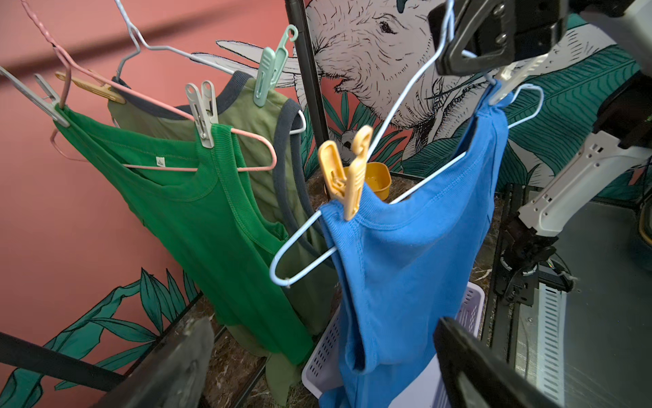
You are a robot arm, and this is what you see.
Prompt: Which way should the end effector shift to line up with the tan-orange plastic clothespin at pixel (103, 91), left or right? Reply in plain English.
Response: From the hand's current position, the tan-orange plastic clothespin at pixel (103, 91) is to the left.

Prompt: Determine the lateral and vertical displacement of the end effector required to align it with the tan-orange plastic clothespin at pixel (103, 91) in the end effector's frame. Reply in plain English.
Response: The sideways and vertical offset from the gripper's axis to the tan-orange plastic clothespin at pixel (103, 91) is 30.9 centimeters to the left and 6.8 centimeters up.

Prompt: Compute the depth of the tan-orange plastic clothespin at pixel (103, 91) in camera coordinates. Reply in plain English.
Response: The z-distance from the camera to the tan-orange plastic clothespin at pixel (103, 91) is 32.5 centimeters.

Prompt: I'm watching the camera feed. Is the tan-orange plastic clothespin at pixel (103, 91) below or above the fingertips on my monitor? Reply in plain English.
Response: The tan-orange plastic clothespin at pixel (103, 91) appears above the fingertips in the picture.

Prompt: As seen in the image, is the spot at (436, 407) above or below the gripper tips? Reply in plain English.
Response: The spot at (436, 407) appears below the gripper tips in the image.

